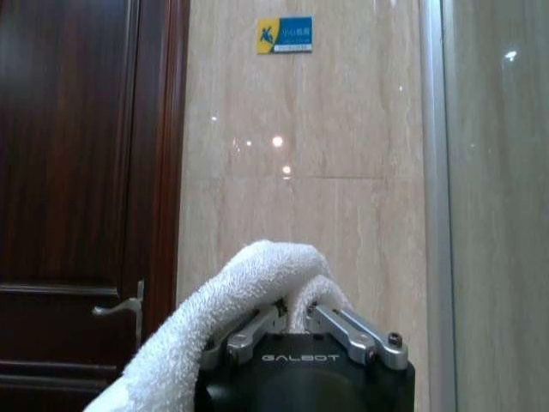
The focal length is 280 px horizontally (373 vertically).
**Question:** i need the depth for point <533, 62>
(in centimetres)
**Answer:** Around 50.0 cm

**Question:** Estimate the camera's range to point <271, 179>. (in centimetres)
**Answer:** Around 55.5 cm

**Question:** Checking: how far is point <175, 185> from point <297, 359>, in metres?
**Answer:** Around 0.497 m

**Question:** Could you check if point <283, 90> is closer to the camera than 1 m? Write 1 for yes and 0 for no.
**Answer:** 1

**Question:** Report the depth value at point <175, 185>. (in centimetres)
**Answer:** Around 56.2 cm

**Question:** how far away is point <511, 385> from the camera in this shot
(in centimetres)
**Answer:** Around 47.9 cm

